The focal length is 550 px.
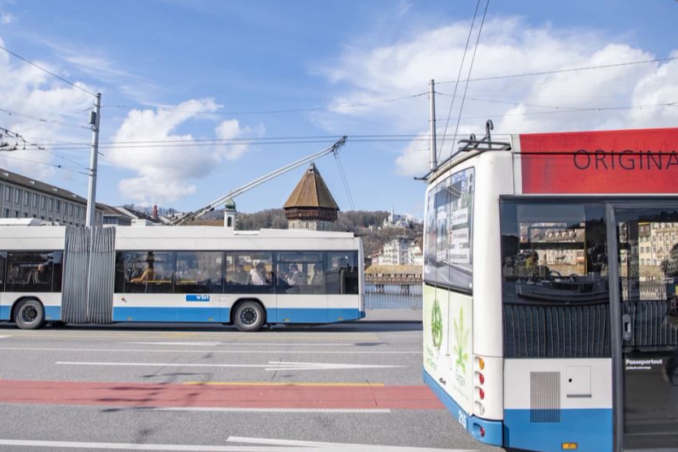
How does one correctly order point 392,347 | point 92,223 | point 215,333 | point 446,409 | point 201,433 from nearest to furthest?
point 201,433, point 446,409, point 392,347, point 215,333, point 92,223

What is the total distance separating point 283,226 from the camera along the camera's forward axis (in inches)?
2643

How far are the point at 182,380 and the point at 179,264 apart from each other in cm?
802

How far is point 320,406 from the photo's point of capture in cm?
718

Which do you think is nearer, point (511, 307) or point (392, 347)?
point (511, 307)

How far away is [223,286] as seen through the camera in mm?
16154

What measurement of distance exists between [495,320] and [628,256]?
129cm

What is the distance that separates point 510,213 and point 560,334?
109 cm

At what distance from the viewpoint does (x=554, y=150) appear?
4.80 meters

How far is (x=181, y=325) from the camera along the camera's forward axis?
63.4ft

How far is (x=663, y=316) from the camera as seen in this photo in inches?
183

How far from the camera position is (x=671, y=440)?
14.8ft

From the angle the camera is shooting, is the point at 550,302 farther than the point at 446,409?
No

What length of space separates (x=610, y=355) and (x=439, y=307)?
1751 millimetres

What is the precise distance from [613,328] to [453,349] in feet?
4.56

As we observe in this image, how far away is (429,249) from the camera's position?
645 centimetres

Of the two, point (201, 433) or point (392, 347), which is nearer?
point (201, 433)

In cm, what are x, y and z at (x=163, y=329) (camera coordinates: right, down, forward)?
(-548, 325, 1707)

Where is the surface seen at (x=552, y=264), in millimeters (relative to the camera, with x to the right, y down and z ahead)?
(1815, 325, 4678)

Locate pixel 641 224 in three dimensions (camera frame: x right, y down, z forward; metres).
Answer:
(2.62, -0.01, 4.78)

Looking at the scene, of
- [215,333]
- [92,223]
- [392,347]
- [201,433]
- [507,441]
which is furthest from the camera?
[92,223]

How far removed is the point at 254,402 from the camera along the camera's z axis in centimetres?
737

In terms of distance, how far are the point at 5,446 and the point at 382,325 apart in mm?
14666
